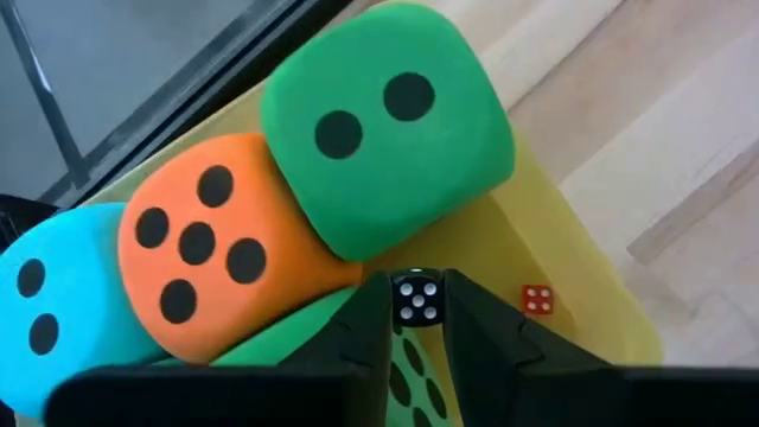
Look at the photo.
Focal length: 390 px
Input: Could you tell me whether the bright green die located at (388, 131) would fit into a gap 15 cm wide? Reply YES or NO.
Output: YES
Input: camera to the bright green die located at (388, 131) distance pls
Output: 13.0 cm
